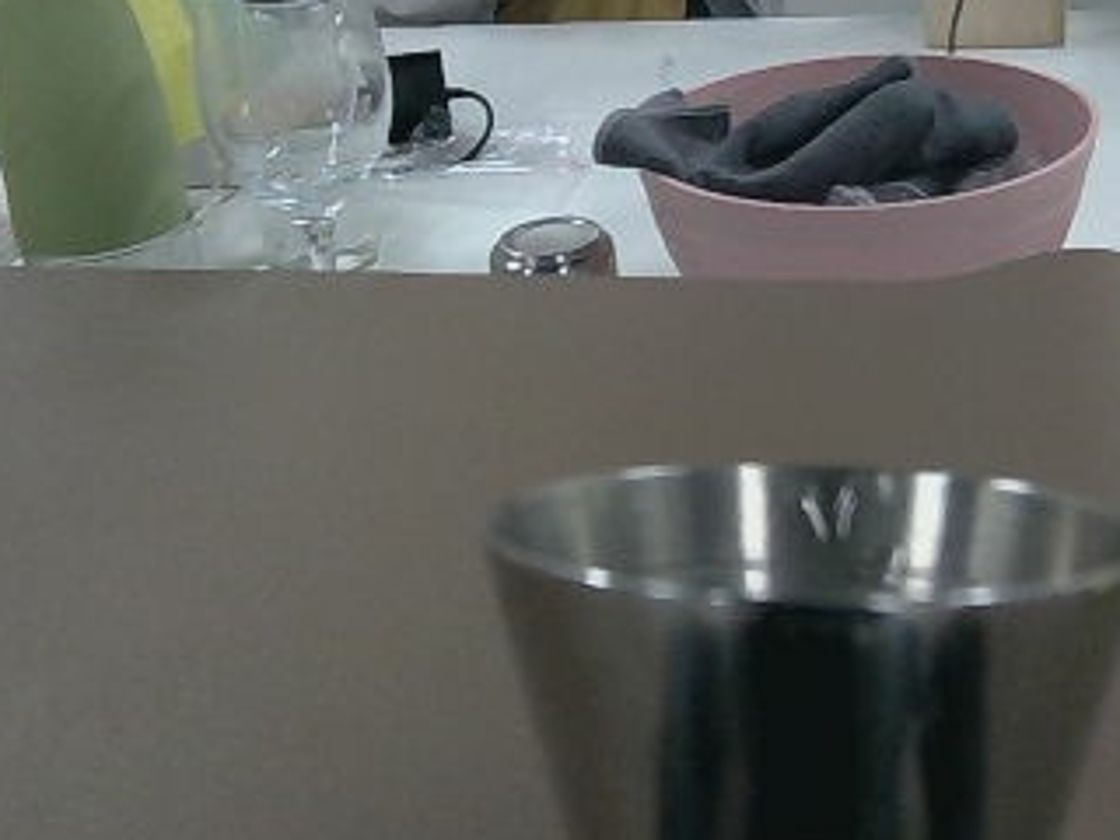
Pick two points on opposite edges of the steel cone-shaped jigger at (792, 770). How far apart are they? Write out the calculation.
Physical size ≈ 5.2 cm
Endpoints: (551, 770), (1072, 770)
Size in pixels = 1072 - 551 = 521 px
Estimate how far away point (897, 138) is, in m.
0.701
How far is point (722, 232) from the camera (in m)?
0.620
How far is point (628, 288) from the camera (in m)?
0.560
